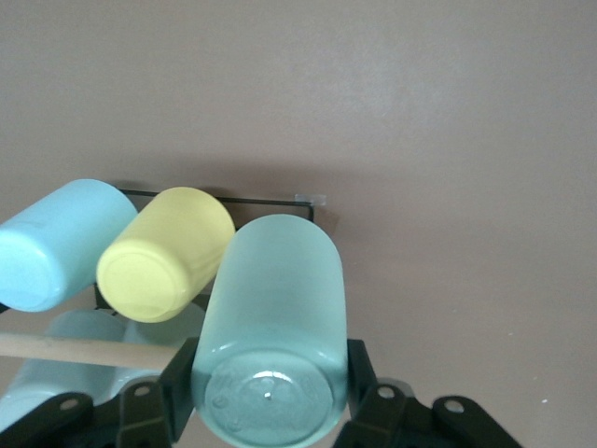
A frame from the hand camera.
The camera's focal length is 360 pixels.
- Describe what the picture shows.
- Several plastic cups in blue, yellow and teal are near a thin dark rack against a plain wall, with black gripper parts in the foreground.
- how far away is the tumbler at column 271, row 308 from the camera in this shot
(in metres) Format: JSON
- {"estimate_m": 0.131}
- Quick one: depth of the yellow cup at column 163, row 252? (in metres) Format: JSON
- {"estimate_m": 0.207}
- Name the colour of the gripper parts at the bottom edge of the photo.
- The gripper parts are black.
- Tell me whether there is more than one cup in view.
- Yes, there is more than one cup in view.
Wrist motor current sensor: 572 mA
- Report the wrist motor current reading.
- The wrist motor current is 572 mA.
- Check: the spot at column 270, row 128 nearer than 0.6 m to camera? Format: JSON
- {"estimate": true}
